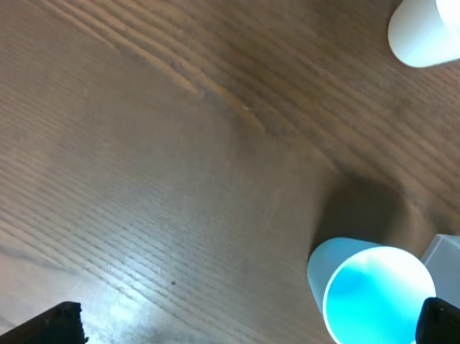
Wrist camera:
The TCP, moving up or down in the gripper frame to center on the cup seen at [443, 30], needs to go 6.8 cm up.
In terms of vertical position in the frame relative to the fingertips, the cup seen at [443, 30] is further up.
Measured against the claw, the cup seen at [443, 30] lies right.
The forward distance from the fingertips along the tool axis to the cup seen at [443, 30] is 17.7 cm.
